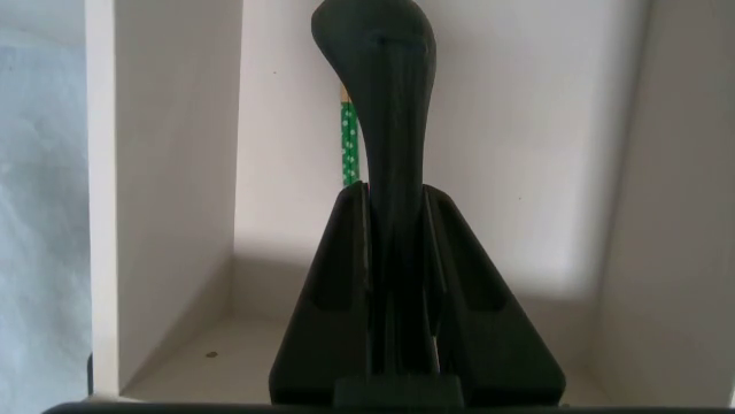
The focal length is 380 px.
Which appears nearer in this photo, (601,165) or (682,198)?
(682,198)

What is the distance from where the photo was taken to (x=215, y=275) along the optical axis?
0.329 metres

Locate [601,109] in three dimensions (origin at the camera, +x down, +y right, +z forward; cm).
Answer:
(-7.7, 18.8, 29.7)

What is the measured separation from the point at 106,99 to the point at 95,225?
7.3cm

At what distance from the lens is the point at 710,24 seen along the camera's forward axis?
0.205 meters

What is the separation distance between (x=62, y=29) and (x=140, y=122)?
1.627 feet

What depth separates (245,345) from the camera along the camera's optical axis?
30.9cm

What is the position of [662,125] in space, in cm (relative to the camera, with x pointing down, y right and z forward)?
(-5.2, 19.4, 24.2)

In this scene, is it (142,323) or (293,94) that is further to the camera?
(293,94)

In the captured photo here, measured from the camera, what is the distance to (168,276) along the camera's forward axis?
26.7 cm

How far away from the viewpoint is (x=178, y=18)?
0.248 metres

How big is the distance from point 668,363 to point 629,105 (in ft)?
0.598

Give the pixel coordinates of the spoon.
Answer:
(377,69)

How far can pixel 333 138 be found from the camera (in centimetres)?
34.0

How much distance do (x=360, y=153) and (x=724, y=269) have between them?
249mm

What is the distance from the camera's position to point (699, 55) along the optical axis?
212 millimetres

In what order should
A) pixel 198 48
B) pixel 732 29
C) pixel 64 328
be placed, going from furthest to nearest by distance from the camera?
pixel 64 328 > pixel 198 48 > pixel 732 29

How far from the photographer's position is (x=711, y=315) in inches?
7.43
